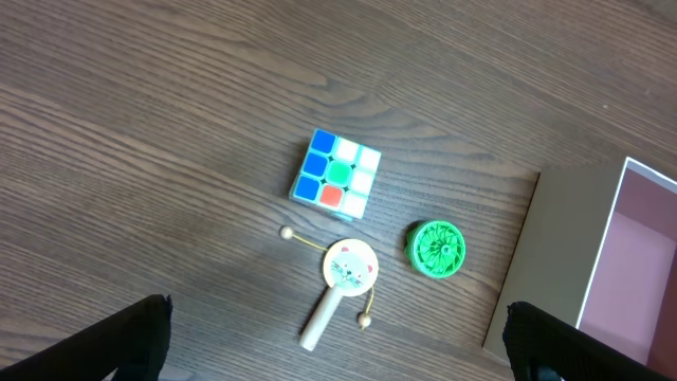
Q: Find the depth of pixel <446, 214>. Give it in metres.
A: Approximately 0.339 m.
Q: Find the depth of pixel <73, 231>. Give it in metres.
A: Approximately 0.276 m.
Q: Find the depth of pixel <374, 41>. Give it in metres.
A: Approximately 0.341 m.
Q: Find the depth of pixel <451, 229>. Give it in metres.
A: Approximately 0.312 m.
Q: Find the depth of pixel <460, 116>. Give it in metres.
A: Approximately 0.351 m.
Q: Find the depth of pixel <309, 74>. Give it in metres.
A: Approximately 0.325 m.
